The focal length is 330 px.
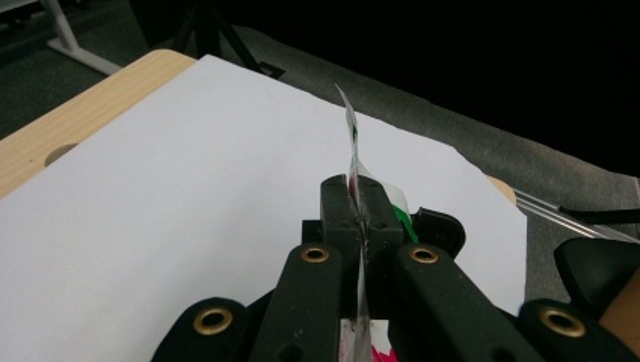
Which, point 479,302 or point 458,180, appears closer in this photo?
point 479,302

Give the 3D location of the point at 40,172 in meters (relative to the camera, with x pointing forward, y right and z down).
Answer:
(0.346, -0.299, -0.009)

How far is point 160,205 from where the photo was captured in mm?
340

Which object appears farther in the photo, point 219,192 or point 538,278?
point 538,278

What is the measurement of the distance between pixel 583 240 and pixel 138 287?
1.530 feet

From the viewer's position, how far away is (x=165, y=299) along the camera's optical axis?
28.4 centimetres

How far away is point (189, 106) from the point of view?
0.44 meters

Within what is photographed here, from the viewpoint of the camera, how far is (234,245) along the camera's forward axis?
324 mm

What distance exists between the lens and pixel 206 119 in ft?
1.39

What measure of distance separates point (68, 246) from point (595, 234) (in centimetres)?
156.1

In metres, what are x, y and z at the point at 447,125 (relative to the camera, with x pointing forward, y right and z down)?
(1.540, 0.599, -0.260)

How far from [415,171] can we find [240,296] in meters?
0.25

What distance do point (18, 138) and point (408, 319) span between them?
0.51 meters

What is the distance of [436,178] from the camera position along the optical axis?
40.8cm

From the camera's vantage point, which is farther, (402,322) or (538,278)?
(538,278)

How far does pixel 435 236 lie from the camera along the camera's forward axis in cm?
18.0

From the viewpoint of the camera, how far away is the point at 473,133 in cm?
152.4
